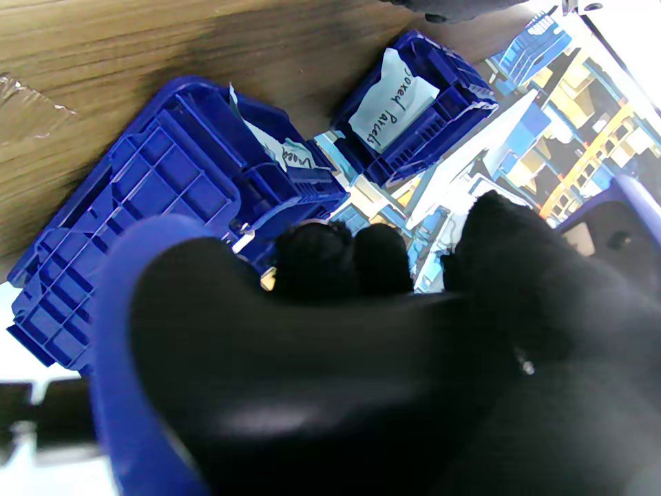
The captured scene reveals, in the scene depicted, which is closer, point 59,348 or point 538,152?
point 59,348

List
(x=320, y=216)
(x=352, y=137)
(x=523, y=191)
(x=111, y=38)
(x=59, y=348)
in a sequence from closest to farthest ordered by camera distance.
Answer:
(x=111, y=38)
(x=59, y=348)
(x=320, y=216)
(x=352, y=137)
(x=523, y=191)

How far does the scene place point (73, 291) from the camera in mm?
347

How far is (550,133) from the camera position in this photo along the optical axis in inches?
38.60

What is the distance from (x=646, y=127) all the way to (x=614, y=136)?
10.5cm

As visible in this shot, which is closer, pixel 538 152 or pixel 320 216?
pixel 320 216

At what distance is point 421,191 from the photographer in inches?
30.75

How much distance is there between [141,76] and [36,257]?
0.641ft

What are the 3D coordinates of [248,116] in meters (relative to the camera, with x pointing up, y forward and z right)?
(0.137, 0.399, -0.084)

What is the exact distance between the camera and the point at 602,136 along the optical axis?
3.229 ft

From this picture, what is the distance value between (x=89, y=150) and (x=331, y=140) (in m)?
0.379

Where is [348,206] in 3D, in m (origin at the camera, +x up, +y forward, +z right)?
(0.078, 0.696, 0.035)

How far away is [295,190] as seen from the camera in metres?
0.323

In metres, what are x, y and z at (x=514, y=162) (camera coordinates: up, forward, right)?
(0.221, 0.927, 0.479)

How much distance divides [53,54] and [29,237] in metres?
0.206

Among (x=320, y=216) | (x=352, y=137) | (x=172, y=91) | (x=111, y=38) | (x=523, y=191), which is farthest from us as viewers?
(x=523, y=191)

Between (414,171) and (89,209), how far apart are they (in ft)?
1.847

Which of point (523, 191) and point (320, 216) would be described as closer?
point (320, 216)

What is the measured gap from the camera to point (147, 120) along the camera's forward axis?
1.048ft

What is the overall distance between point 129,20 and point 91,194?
0.157 meters

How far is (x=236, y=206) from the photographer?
0.291 m

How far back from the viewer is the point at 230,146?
0.960 feet

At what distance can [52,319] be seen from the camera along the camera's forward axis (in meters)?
0.357
